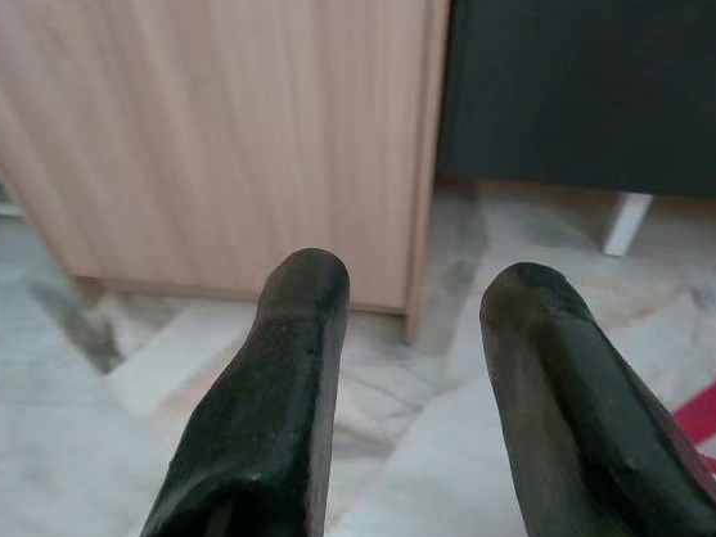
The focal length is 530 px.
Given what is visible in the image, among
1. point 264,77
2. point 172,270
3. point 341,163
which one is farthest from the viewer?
point 172,270

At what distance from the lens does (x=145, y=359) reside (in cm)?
84.5

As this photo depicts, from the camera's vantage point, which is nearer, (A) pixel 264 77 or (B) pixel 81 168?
(A) pixel 264 77

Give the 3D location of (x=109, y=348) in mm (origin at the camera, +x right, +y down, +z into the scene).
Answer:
(-399, 129, 861)

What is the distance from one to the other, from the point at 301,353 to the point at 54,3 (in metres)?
0.618

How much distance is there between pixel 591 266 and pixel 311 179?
23.94 inches

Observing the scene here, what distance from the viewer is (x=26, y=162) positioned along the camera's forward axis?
27.27 inches

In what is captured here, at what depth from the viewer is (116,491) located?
0.703 m

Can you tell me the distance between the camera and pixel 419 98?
0.547 metres

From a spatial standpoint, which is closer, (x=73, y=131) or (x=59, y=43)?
(x=59, y=43)

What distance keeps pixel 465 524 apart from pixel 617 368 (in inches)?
26.63

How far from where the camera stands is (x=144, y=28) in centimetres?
53.8

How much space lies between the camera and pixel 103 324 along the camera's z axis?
896 mm

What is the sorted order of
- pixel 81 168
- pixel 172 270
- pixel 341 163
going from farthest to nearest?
1. pixel 172 270
2. pixel 81 168
3. pixel 341 163

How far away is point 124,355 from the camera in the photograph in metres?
0.852

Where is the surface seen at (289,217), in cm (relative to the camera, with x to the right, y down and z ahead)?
(-8.8, -6.8, 69.5)

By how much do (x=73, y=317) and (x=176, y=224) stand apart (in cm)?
32.3

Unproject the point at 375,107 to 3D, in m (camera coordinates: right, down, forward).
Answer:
(0.021, -0.175, 0.561)

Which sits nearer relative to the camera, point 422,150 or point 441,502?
point 422,150

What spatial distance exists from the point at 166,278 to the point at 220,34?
0.419 metres

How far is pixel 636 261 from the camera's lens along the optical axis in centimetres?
98.0

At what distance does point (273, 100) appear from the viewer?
1.885 ft

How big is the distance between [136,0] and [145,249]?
0.369m
